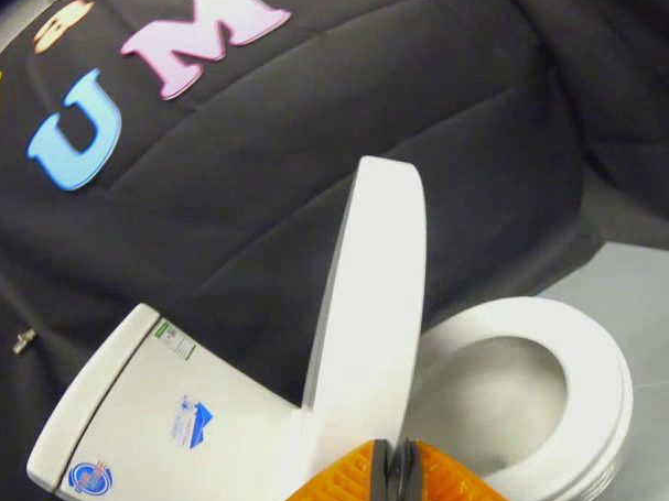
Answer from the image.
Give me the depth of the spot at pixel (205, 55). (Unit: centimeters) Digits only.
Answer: 65.2
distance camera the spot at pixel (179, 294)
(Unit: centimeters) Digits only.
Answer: 81.7
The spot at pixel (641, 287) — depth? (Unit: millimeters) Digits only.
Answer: 492
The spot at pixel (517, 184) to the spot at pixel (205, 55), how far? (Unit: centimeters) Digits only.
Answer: 78.3
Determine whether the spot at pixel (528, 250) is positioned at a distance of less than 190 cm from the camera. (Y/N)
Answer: Y
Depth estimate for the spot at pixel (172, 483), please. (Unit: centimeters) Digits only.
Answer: 26.1
